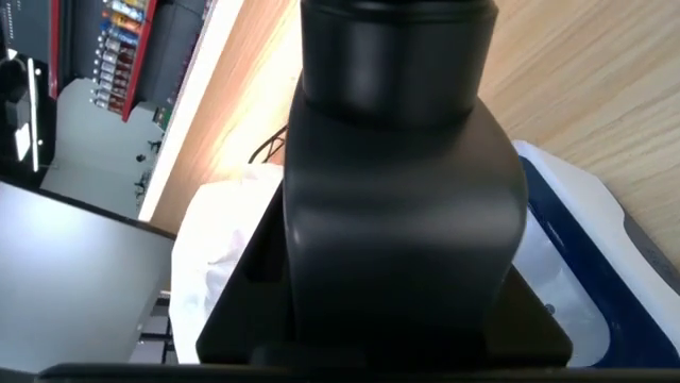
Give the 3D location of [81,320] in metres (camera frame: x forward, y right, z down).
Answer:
(0.719, -0.535, 0.264)

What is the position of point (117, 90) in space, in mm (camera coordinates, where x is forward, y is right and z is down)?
(2372, -1519, -699)

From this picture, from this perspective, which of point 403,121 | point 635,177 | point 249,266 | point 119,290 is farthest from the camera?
point 119,290

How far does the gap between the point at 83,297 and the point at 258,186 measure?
1.936ft

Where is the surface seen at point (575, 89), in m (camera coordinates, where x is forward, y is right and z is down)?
(0.206, 0.141, -0.061)

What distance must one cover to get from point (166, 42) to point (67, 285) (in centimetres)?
196.2

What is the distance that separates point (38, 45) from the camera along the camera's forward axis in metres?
2.25

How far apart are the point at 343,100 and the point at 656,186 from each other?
0.594ft

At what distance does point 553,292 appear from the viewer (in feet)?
0.42

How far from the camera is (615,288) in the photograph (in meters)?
0.11

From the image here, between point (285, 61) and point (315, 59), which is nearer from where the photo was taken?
point (315, 59)

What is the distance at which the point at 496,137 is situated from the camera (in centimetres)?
6.3

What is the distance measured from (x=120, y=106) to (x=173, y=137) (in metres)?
2.45

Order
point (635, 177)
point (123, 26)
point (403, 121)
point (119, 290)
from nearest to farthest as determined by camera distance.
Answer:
1. point (403, 121)
2. point (635, 177)
3. point (119, 290)
4. point (123, 26)

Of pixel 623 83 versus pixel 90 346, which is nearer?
pixel 623 83

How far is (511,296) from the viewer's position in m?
0.08

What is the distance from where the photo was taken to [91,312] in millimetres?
715

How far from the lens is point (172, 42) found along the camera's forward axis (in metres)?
2.16

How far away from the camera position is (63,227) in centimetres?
58.3

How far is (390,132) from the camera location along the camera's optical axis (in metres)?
0.06

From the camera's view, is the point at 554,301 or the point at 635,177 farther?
the point at 635,177

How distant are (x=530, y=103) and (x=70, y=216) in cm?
67.4
